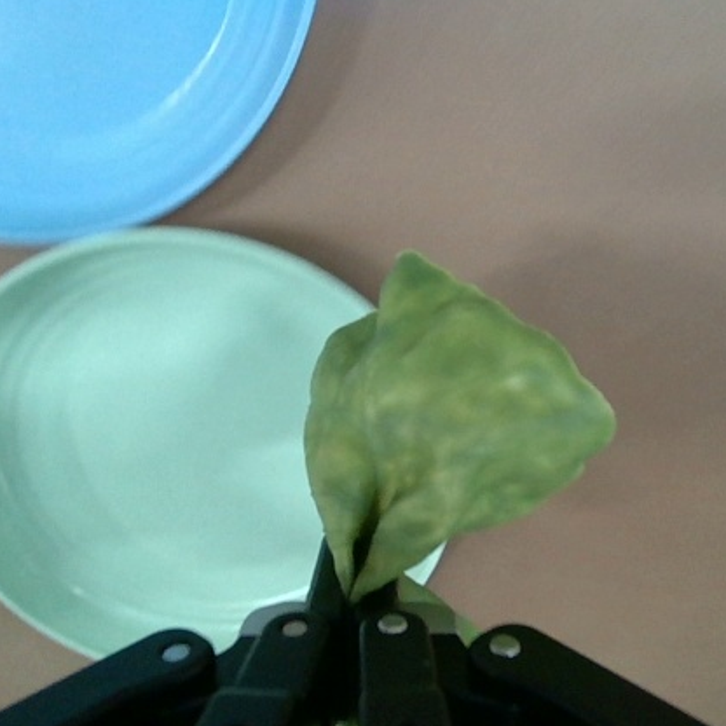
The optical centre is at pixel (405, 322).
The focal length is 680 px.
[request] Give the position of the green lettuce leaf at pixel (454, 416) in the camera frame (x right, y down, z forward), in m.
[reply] (0.010, 0.020, 0.143)
